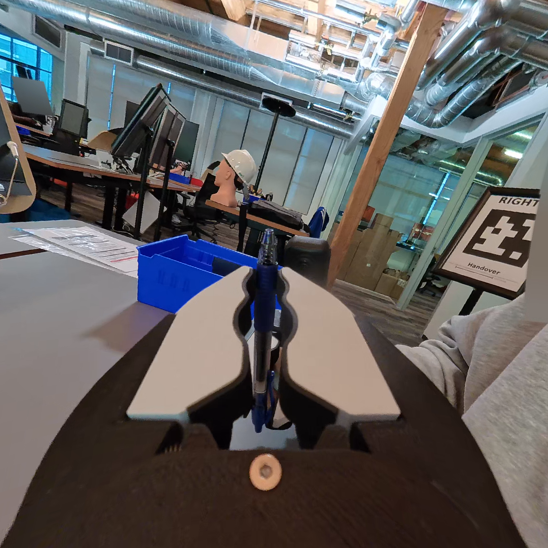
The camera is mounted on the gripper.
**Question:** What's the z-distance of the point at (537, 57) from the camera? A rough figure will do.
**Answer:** Approximately 7 feet.

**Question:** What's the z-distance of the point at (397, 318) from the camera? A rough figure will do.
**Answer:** Approximately 12 feet.

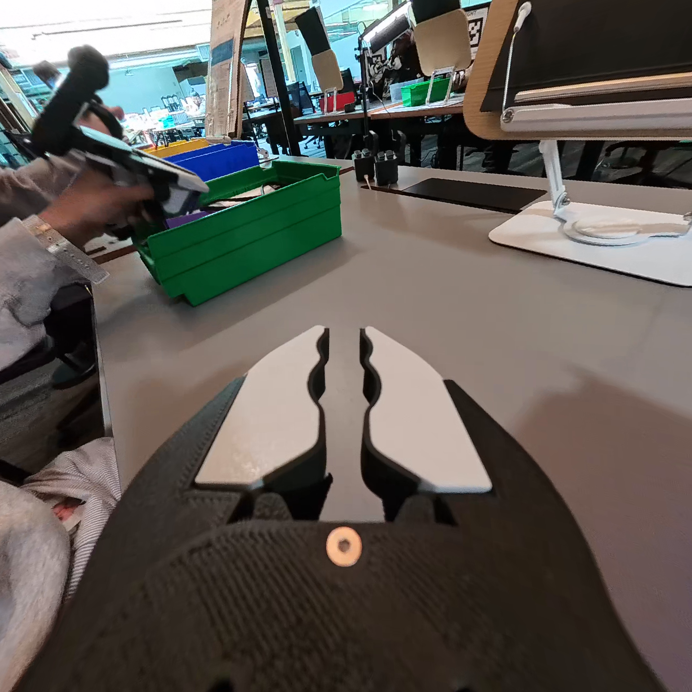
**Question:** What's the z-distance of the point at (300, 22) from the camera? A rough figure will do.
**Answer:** Approximately 7 feet.

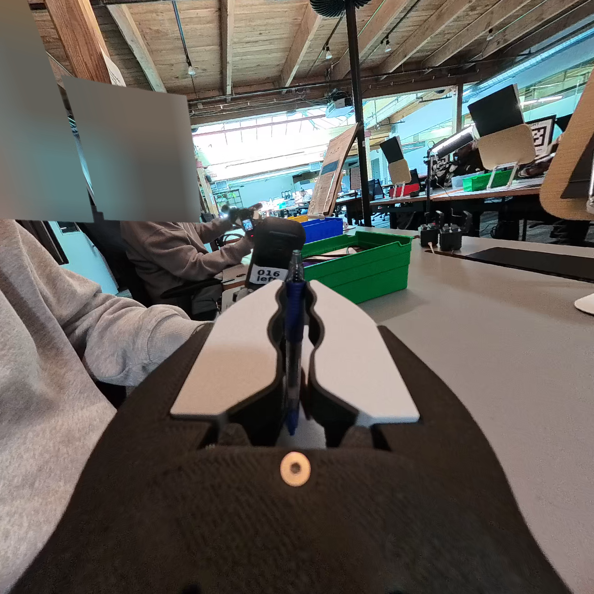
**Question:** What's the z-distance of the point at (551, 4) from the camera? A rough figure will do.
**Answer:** Approximately 14 feet.

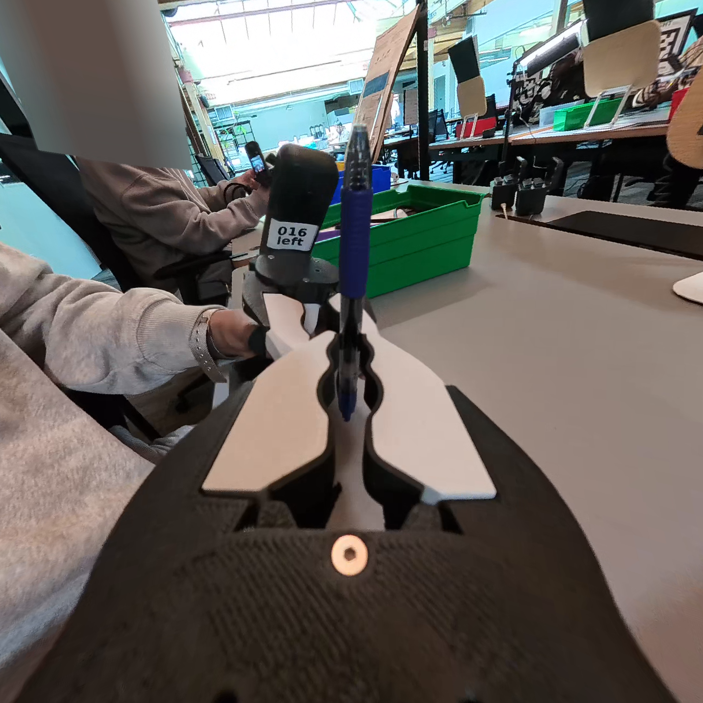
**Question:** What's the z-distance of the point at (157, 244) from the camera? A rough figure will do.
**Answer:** Approximately 3 feet.

